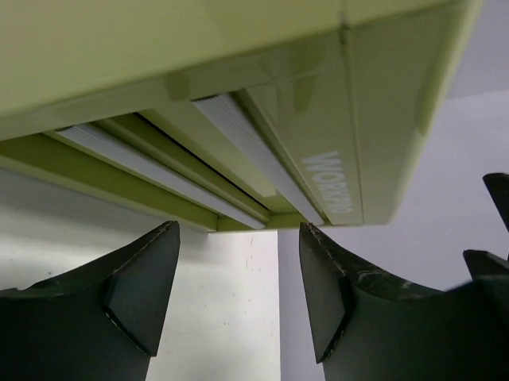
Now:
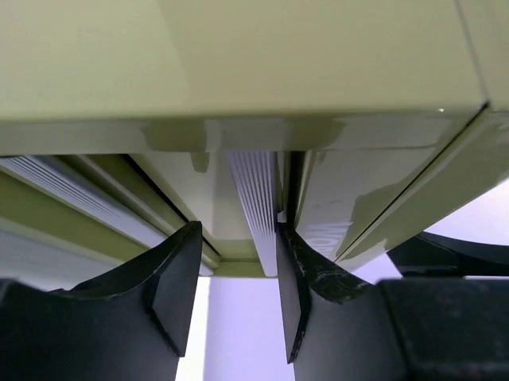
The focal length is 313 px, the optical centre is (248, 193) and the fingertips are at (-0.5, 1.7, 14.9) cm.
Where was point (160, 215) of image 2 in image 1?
[194, 171]
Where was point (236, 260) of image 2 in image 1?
[284, 213]
